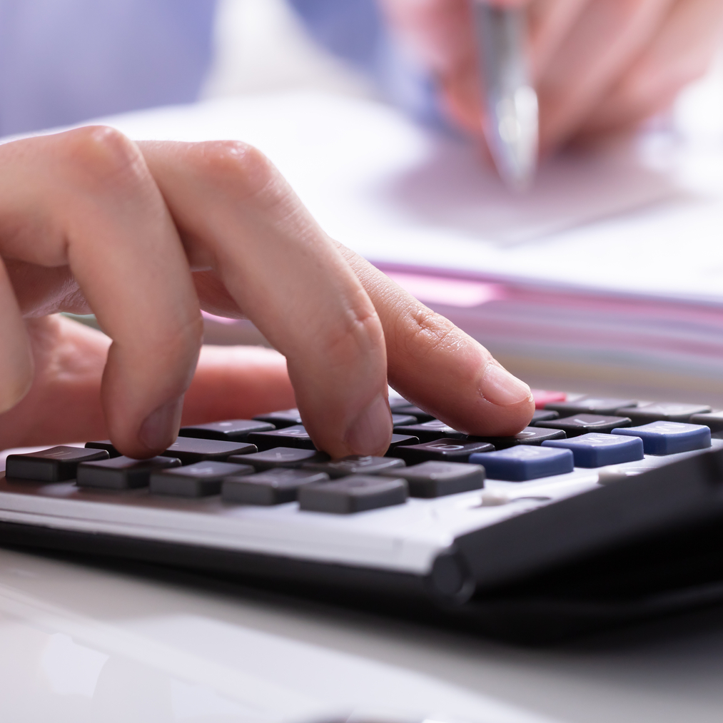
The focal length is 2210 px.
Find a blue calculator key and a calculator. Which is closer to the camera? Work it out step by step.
Blue calculator key: at (522, 463), depth ≈ 34.3 cm
Calculator: at (558, 499), depth ≈ 30.6 cm
Comparison: 30.6 < 34.3
Answer: calculator
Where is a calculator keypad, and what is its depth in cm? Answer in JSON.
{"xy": [407, 462], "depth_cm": 35.2}
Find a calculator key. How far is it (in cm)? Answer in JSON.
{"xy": [352, 494], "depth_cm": 32.2}
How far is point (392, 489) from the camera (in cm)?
32.7
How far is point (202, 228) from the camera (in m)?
0.361
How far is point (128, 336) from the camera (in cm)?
35.2
